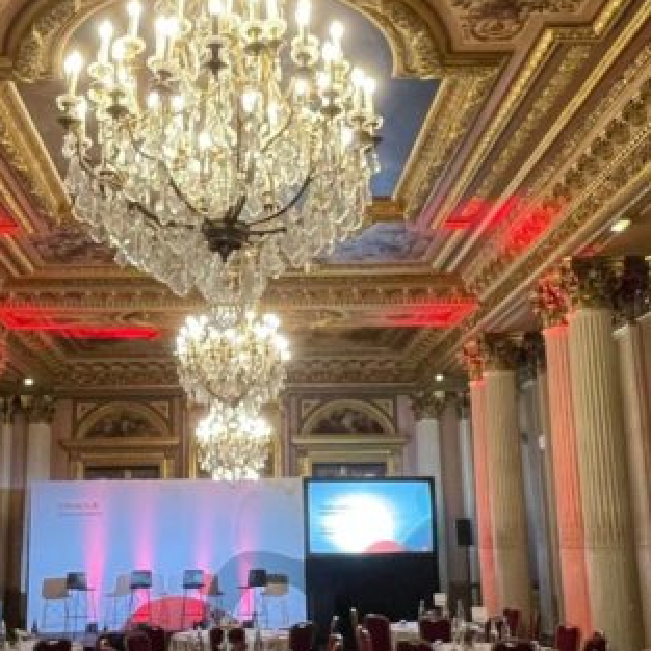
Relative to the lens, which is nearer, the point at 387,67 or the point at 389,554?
the point at 387,67

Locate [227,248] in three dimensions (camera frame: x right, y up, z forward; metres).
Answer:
(-0.48, 0.37, 4.45)

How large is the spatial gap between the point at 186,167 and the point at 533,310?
7.55 metres

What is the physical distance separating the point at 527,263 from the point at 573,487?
8.21 feet

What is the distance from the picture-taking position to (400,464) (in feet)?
57.2

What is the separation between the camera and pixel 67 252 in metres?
10.9

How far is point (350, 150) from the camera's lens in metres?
4.58

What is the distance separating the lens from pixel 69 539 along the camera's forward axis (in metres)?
14.5

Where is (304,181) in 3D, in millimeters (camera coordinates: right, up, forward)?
(-106, 695, 4463)

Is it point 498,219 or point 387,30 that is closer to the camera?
point 387,30

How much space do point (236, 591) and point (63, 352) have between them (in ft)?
16.4

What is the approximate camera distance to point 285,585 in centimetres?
1435

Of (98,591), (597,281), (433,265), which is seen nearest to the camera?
(597,281)

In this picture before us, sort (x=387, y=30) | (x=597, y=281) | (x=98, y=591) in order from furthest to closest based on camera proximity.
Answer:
(x=98, y=591) > (x=597, y=281) > (x=387, y=30)

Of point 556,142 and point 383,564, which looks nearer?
point 556,142

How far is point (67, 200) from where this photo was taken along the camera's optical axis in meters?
9.28

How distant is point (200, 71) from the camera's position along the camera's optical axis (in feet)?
13.2

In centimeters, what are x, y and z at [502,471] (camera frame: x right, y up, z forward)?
(233, -194, 1227)

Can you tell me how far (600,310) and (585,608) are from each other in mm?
2959

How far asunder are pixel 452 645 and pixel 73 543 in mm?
7539

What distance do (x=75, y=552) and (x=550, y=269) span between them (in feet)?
29.7

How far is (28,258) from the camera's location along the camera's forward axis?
10.9 meters

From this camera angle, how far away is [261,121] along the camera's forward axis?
4.24 meters
